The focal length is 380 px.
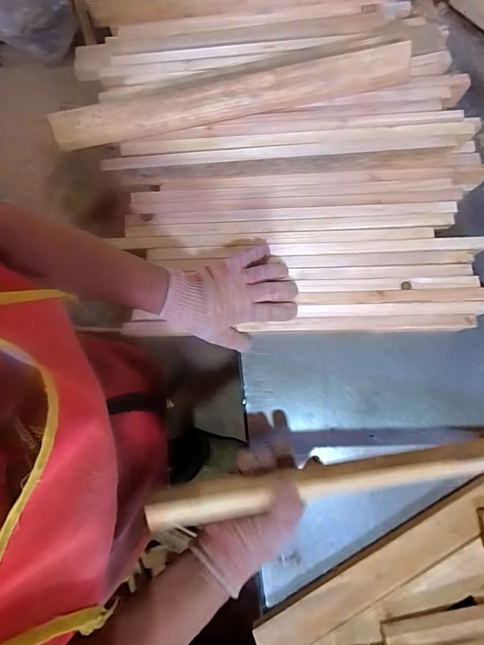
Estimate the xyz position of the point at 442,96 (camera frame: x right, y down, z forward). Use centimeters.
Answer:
(28.5, -32.4, 51.5)

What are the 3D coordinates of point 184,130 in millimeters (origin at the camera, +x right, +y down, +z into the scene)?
(-82, -277, 514)

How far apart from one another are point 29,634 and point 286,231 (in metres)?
0.489

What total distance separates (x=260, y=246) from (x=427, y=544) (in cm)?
46.7

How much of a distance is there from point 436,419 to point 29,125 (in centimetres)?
182.3

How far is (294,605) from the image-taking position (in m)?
0.548

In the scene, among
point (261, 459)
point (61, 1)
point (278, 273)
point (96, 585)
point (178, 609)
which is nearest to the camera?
point (96, 585)

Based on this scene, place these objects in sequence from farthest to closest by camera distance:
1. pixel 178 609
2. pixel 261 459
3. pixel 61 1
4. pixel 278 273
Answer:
pixel 61 1 → pixel 278 273 → pixel 261 459 → pixel 178 609

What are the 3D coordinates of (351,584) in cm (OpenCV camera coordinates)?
(14.5, 34.5, 54.2)

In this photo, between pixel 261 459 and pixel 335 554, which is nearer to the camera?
pixel 261 459

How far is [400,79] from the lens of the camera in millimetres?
509

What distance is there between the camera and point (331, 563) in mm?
567

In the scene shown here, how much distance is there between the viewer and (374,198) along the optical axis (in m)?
0.555

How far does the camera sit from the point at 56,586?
229mm

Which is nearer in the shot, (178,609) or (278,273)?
(178,609)

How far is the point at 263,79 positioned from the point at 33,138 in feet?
4.804

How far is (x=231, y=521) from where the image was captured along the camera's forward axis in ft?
1.421

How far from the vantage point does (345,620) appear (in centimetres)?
54.6

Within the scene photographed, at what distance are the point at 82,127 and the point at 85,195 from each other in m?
1.047

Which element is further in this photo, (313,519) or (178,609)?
(313,519)

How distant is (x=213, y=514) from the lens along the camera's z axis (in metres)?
0.418

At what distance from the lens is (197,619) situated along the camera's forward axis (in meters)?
0.391

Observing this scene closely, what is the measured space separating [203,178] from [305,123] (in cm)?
16.7
